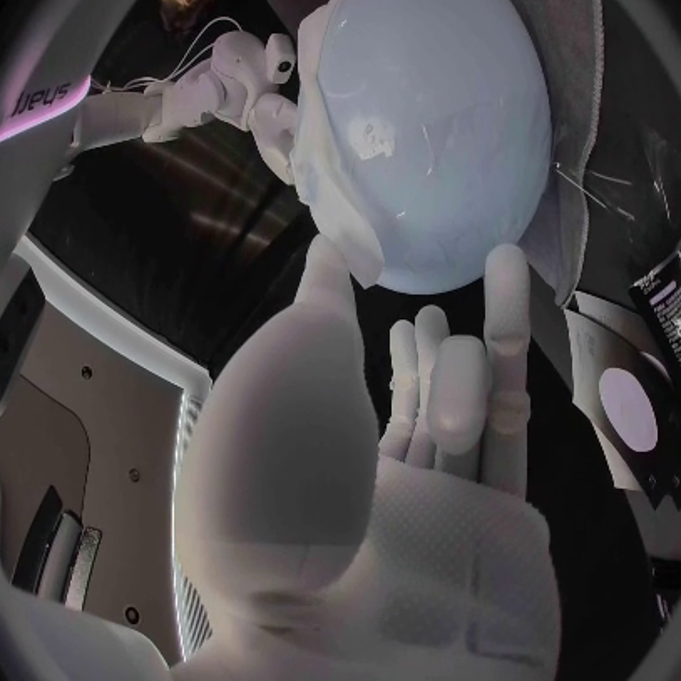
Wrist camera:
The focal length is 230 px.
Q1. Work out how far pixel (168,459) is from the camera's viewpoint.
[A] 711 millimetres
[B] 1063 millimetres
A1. B

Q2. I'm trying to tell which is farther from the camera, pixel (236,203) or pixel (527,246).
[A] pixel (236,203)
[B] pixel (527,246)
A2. A

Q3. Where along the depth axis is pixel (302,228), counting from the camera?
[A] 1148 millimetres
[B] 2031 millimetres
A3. A

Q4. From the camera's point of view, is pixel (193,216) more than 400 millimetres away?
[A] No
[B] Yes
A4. B

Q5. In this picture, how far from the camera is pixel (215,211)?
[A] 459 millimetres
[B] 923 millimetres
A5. B

